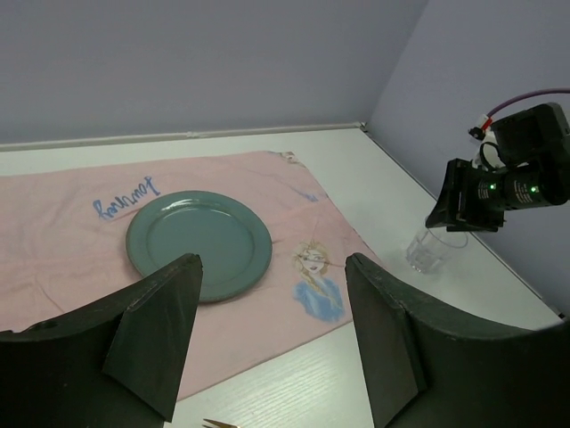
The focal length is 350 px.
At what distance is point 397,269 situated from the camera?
0.640 meters

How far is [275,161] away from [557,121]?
0.504 m

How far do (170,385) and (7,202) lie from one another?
1.808ft

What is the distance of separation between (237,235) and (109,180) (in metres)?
0.244

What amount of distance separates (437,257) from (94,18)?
0.691 metres

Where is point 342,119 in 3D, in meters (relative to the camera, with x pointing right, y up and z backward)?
(0.157, 0.286, -0.996)

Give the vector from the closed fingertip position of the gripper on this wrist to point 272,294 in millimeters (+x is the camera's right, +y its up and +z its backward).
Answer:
(-17, -97, -373)

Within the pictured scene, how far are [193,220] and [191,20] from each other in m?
0.356

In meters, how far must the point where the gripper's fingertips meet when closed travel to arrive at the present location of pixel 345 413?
0.370

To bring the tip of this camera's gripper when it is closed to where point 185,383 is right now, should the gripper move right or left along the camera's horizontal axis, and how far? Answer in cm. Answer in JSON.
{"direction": "left", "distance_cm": 11.3}

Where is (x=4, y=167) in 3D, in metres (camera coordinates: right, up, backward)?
(-0.456, 0.084, -0.556)

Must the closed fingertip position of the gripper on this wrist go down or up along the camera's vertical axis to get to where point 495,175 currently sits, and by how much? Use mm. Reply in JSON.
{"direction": "up", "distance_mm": 75}

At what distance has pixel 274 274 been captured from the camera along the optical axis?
0.551 metres

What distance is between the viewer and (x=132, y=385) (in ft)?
0.270

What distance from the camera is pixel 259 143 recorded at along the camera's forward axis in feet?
2.665

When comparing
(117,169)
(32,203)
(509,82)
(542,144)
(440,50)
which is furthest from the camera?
(440,50)

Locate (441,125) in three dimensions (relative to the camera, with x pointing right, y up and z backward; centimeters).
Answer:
(38.6, 23.5, -86.9)

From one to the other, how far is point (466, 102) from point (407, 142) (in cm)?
18.4

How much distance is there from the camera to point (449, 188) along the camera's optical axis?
1.726ft

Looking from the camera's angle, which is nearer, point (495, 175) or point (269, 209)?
point (495, 175)

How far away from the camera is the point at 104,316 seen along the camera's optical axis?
8.0 centimetres

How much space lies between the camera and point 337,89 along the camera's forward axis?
0.901 metres

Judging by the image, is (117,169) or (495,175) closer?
(495,175)

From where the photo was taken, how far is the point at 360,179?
32.20 inches

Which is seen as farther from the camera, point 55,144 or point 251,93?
point 251,93

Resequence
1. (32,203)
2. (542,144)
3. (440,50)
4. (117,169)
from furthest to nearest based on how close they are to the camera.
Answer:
(440,50) > (117,169) > (32,203) > (542,144)

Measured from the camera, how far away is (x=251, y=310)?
0.493 m
